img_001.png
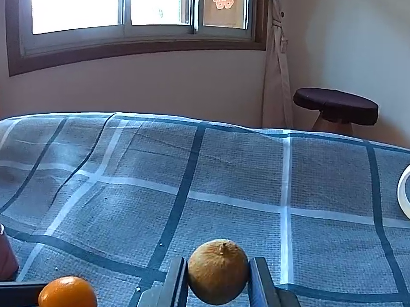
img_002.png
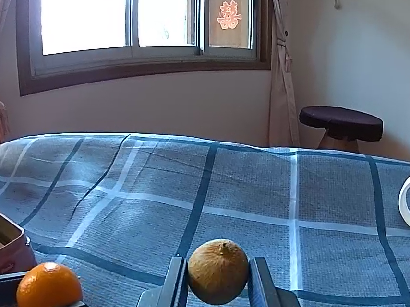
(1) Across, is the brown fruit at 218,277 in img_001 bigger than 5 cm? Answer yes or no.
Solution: No
